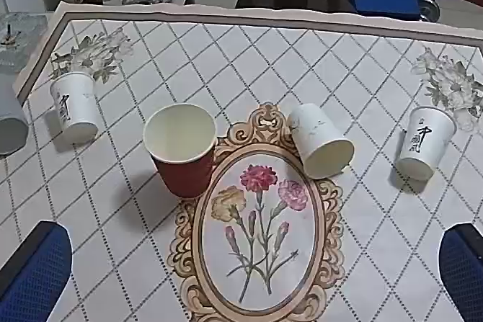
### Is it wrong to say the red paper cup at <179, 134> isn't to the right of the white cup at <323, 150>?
no

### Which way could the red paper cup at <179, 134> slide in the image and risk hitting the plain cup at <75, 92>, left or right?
left

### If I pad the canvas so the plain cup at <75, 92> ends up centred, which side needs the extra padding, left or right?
left

